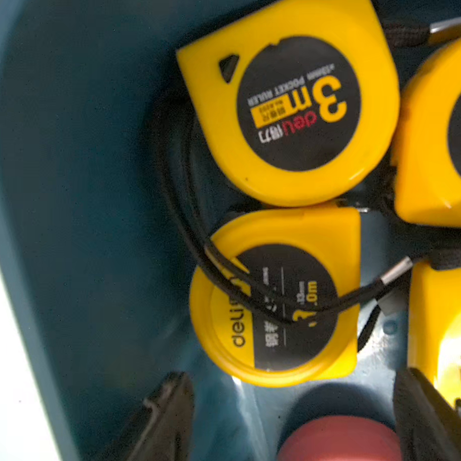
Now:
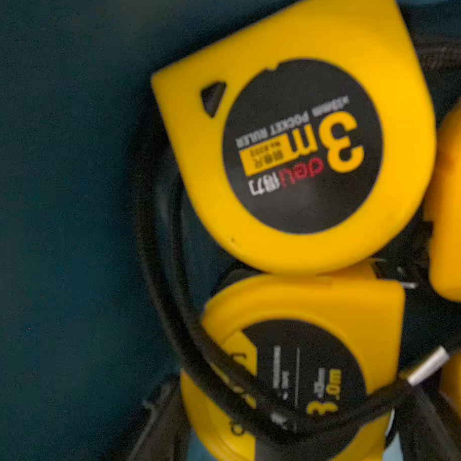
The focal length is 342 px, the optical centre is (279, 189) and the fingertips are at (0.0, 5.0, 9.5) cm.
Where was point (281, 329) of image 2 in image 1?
[268, 253]
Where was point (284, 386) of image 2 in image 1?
[273, 300]
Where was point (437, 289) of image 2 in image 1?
[400, 214]
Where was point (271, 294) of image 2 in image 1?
[260, 225]
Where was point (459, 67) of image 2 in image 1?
[415, 44]
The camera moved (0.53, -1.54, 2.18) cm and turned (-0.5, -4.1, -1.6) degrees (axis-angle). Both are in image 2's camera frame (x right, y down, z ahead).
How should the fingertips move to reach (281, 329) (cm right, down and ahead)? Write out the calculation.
Match in image 1: (268, 253)
Lens distortion: small
With the camera's turn undone = (268, 253) rotated by (0.5, 4.1, 1.6) degrees = (291, 250)
Disparity in y = 250 - 329 = -79 px
Pixels from centre = 250 - 189 = 61 px
Depth = (focal length * move down - pixels from centre * move ahead) / disparity = (342 * (-1.54) - 61 * 2.18) / (-79) = (-526.68 - 132.98) / (-79) = -659.66 / (-79) = 8.4 cm
Right of the camera ≈ 0.0 cm
Down from the camera ≈ 3.2 cm
Offset = (right, down, depth) - fingertips = (0.0, 3.2, 8.4) - (0.0, 5.0, 9.5) = (0.0, -1.8, -1.1) cm
Between the fingers? no
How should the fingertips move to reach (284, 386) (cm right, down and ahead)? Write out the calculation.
Match in image 1: (273, 300)
Lens distortion: small
With the camera's turn undone = (273, 300) rotated by (0.5, 4.1, 1.6) degrees = (294, 297)
Disparity in y = 297 - 386 = -89 px
Pixels from centre = 297 - 189 = 108 px
Depth = (focal length * move down - pixels from centre * move ahead) / disparity = (342 * (-1.54) - 108 * 2.18) / (-89) = (-526.68 - 235.44) / (-89) = -762.12 / (-89) = 8.6 cm
Right of the camera ≈ 0.1 cm
Down from the camera ≈ 4.6 cm
Offset = (right, down, depth) - fingertips = (0.1, 4.6, 8.6) - (0.0, 5.0, 9.5) = (0.1, -0.4, -0.9) cm
Between the fingers? yes
